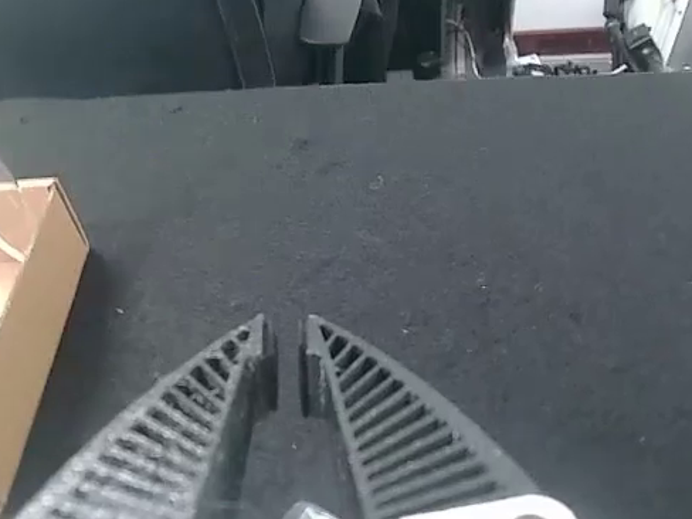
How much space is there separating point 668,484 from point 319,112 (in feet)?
0.908

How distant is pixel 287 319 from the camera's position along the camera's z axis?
30.1cm

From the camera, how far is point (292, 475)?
0.822ft

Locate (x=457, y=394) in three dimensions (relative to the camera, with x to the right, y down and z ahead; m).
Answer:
(0.046, 0.056, 0.268)

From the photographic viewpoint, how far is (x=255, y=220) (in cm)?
34.5

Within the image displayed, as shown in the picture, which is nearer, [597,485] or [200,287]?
[597,485]

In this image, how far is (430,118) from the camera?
39.2 cm

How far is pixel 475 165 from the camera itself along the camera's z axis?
361 mm

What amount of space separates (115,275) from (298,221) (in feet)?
0.321

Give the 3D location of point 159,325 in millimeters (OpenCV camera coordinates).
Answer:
(-89, 31, 305)

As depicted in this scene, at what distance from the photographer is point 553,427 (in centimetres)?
25.6

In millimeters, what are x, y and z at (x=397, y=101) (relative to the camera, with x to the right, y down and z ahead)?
(33, -101, 405)

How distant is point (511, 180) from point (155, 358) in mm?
206

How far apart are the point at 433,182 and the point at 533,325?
104mm

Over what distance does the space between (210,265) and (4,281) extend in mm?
108

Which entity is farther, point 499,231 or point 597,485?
point 499,231

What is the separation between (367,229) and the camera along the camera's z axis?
335mm

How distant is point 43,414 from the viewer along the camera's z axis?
0.279 meters

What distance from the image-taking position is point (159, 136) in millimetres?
400

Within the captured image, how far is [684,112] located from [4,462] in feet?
1.277
